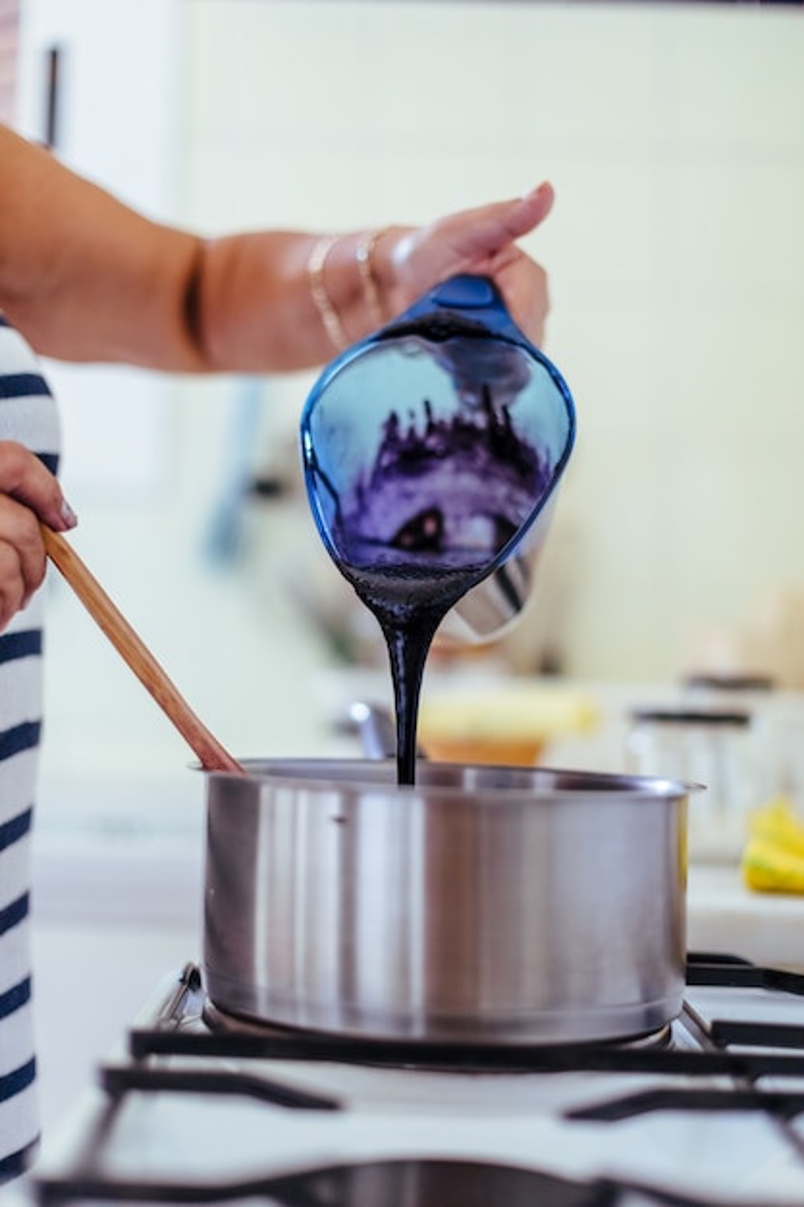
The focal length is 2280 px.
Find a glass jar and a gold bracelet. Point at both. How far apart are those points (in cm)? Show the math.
Glass jar: at (700, 764), depth: about 175.4 cm
Gold bracelet: at (322, 294), depth: about 138.4 cm
Difference across the image: about 41.7 cm
Depth difference = 175.4 - 138.4 = 37.0 cm
Total distance = sqrt(difference across the image^2 + depth difference^2) = sqrt(41.7^2 + 37.0^2) = 55.7 cm
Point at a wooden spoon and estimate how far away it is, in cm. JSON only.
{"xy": [137, 656], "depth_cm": 102.7}
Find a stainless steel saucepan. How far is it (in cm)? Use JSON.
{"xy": [446, 899], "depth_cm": 92.5}
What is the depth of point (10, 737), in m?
1.189
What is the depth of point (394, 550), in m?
1.251
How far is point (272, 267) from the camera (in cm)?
143.1
